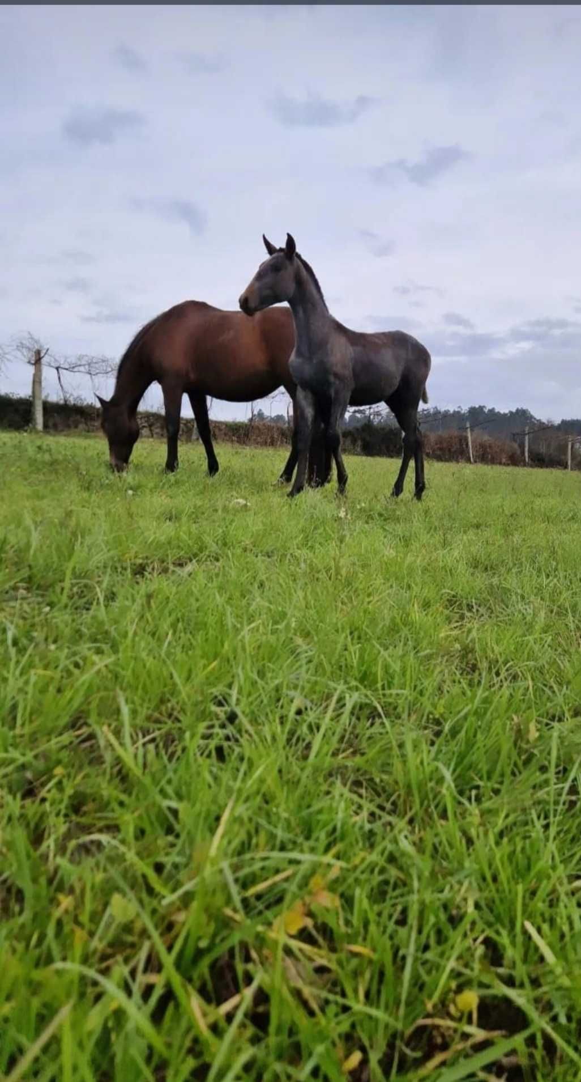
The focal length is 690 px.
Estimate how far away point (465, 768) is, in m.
1.81
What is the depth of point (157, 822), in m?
1.58
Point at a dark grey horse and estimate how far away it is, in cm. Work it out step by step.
Pixel: (341, 364)
Edges: (263, 236), (423, 489)
Span in pixels = sqrt((423 - 263)^2 + (489 - 236)^2) = 299 px
Physical span: about 213.3 cm
Depth = focal length * physical span / span in pixels = 690 * 213.3 / 299 = 492.2 cm
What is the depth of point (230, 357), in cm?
566.0
